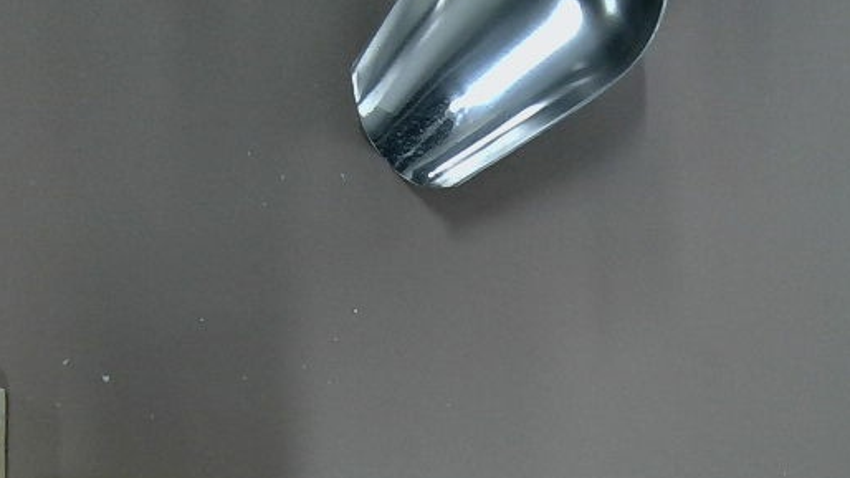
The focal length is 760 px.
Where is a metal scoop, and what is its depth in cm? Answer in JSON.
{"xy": [490, 50], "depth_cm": 33.3}
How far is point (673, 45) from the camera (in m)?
0.360
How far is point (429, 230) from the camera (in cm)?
35.6
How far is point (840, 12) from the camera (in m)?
0.363
